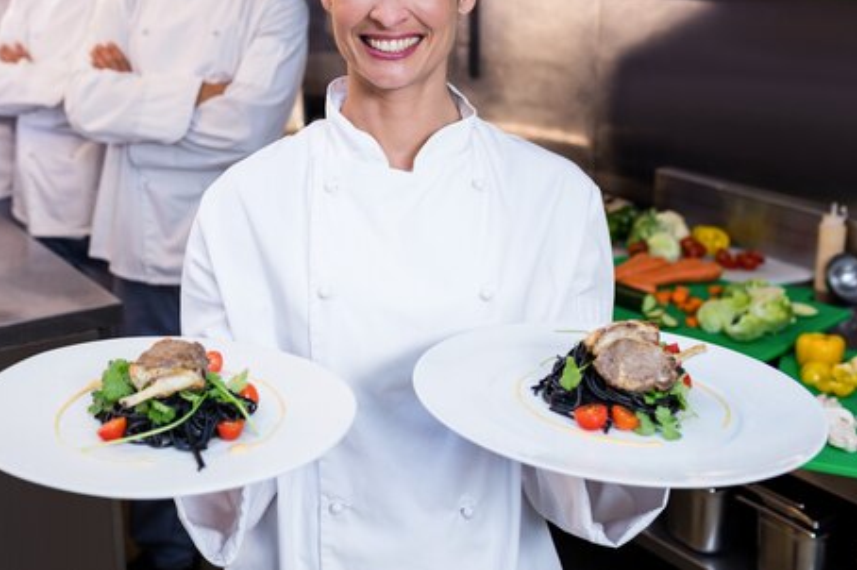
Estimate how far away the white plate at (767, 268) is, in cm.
258.2
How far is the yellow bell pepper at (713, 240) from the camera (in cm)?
273.8
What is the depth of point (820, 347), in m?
2.03
